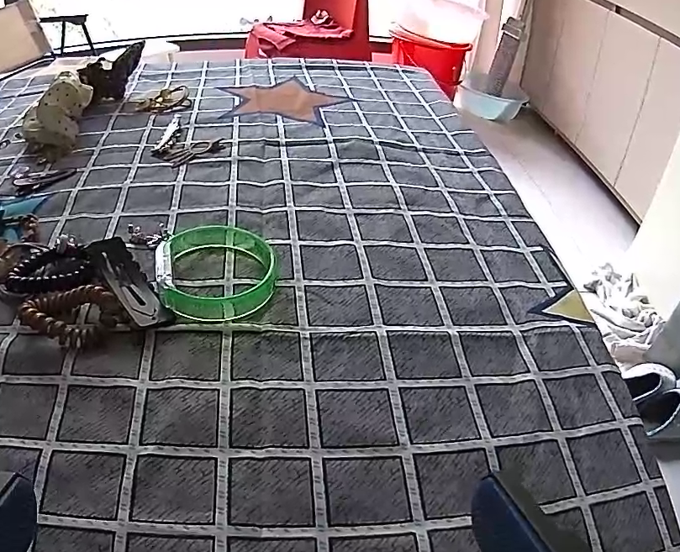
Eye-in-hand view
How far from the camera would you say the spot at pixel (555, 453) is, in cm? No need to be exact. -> Looks like 24 cm.
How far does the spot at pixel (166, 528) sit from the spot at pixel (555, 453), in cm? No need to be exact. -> Close to 19 cm.
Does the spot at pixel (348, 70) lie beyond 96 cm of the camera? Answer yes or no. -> No
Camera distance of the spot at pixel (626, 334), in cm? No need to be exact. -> 115 cm or so.
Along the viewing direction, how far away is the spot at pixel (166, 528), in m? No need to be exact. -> I'd estimate 0.19 m.
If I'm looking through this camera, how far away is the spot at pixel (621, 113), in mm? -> Estimated at 1478 mm.
